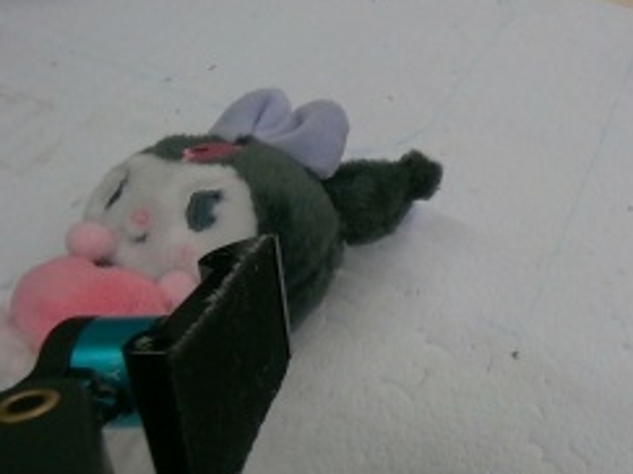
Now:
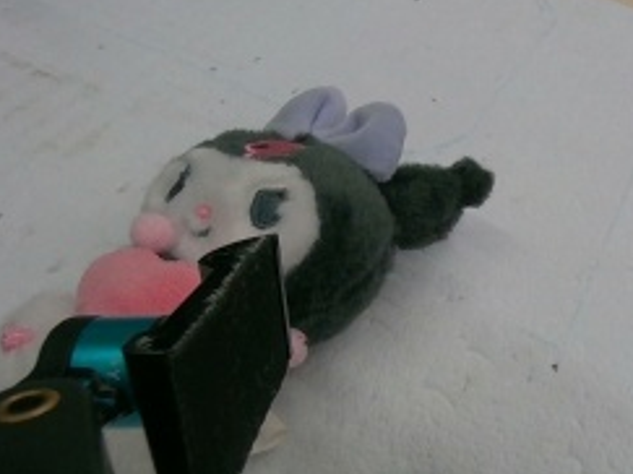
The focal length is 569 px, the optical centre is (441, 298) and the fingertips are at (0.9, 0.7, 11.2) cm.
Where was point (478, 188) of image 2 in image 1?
[425, 181]
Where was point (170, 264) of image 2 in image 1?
[105, 270]
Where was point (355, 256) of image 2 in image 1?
[296, 253]
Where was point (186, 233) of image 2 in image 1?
[124, 239]
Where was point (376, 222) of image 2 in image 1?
[318, 219]
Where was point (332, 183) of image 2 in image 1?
[269, 182]
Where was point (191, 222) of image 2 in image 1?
[128, 228]
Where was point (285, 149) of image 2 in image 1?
[224, 151]
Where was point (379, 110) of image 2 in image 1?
[320, 108]
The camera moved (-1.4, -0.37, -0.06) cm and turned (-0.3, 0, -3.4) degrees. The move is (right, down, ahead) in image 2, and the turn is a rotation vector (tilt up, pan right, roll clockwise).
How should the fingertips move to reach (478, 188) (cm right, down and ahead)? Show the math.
Same point in image 1: (425, 181)
Lens distortion: small
With the camera's turn undone = (425, 181) rotated by (0.3, 0, 3.4) degrees = (432, 177)
Parallax in x = 432 − 478 = -46 px
Pixels from centre = 432 − 441 = -9 px
Depth = (focal length × move right − pixels from centre × move ahead) ÷ parallax = (569 × (-1.4) − (-9) × (-0.06)) ÷ (-46) = (-796.6 − 0.54) ÷ (-46) = -797.14 ÷ (-46) = 17.3 cm
Right of the camera = (x − centre x) × depth ÷ focal length = (478 − 441) × 17.3 ÷ 569 = 1.1 cm
Down from the camera = (y − centre y) × depth ÷ focal length = (188 − 298) × 17.3 ÷ 569 = -3.3 cm
Offset = (right, down, depth) − fingertips = (1.1, -3.3, 17.3) − (0.9, 0.7, 11.2) = (0.2, -4.0, 6.1) cm
Between the fingers? no
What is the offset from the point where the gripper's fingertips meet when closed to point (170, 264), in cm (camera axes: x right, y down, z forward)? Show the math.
Same point in image 1: (105, 270)
Lens distortion: small
With the camera's turn undone = (105, 270) rotated by (0.3, 0, 3.4) degrees = (107, 247)
Parallax in x = 107 − 170 = -63 px
Pixels from centre = 107 − 441 = -334 px
Depth = (focal length × move right − pixels from centre × move ahead) ÷ parallax = (569 × (-1.4) − (-334) × (-0.06)) ÷ (-63) = (-796.6 − 20.04) ÷ (-63) = -816.64 ÷ (-63) = 13.0 cm
Right of the camera = (x − centre x) × depth ÷ focal length = (170 − 441) × 13.0 ÷ 569 = -6.2 cm
Down from the camera = (y − centre y) × depth ÷ focal length = (264 − 298) × 13.0 ÷ 569 = -0.8 cm
Offset = (right, down, depth) − fingertips = (-6.2, -0.8, 13.0) − (0.9, 0.7, 11.2) = (-7.1, -1.5, 1.8) cm
Between the fingers? no
